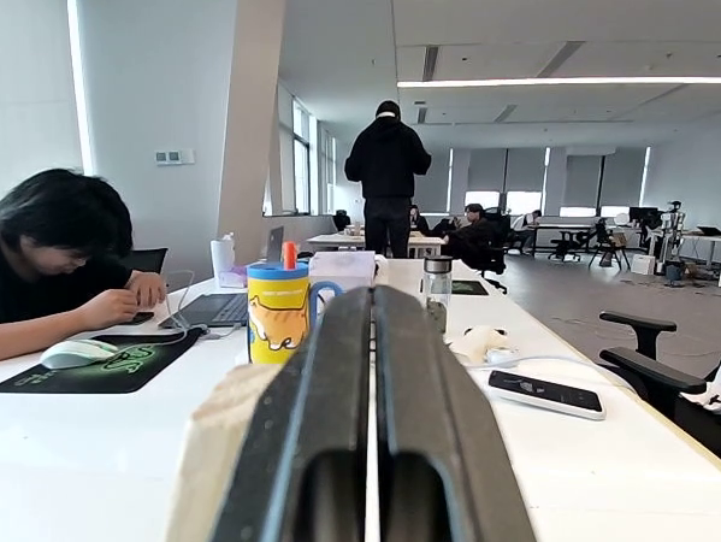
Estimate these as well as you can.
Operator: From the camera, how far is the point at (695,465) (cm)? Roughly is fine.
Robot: 40 centimetres
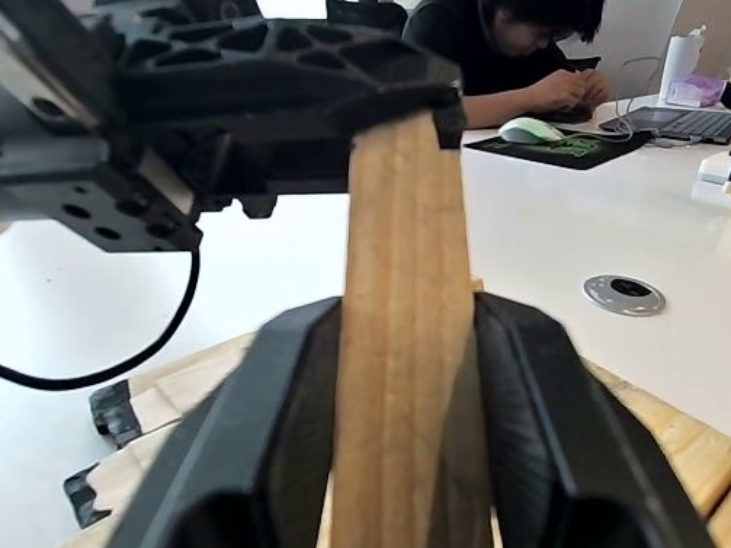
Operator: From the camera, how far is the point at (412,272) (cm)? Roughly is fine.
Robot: 9 centimetres
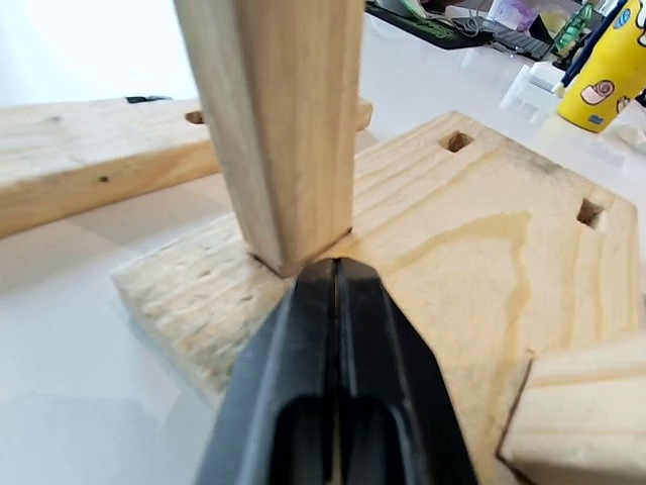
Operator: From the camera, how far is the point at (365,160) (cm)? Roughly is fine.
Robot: 15 centimetres
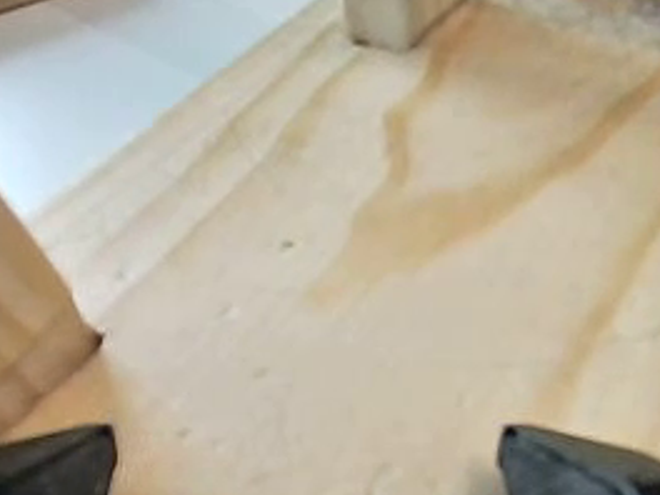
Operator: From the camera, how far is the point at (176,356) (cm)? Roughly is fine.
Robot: 12 centimetres
